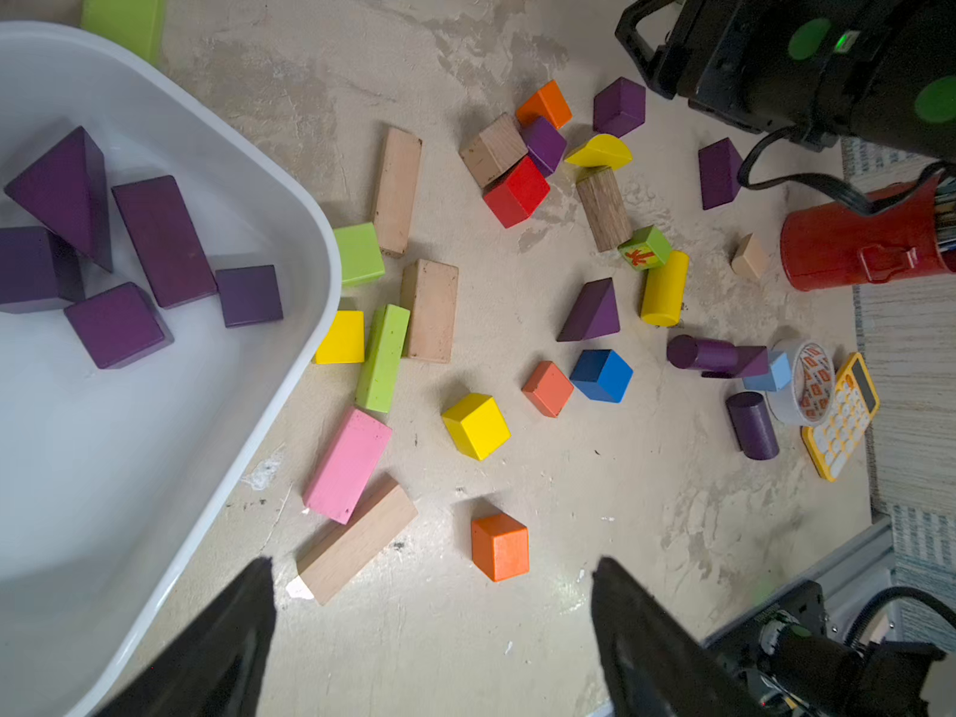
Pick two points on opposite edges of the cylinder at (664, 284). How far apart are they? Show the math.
Actual size ≈ 5.8 cm
Opposite edges: (658, 325), (669, 255)
Size in pixels = √((669 − 658)² + (325 − 255)²) = 71 px
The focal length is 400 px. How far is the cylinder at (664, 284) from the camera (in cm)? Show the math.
Distance from the camera = focal length × actual size ÷ size in pixels = 400 × 5.8 ÷ 71 = 32.7 cm
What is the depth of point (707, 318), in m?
0.399
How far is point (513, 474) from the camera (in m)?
0.304
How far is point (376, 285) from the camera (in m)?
0.263
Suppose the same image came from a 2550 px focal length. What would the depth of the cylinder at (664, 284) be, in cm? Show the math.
Distance from the camera = focal length × actual size ÷ size in pixels = 2550 × 5.8 ÷ 71 = 208.3 cm
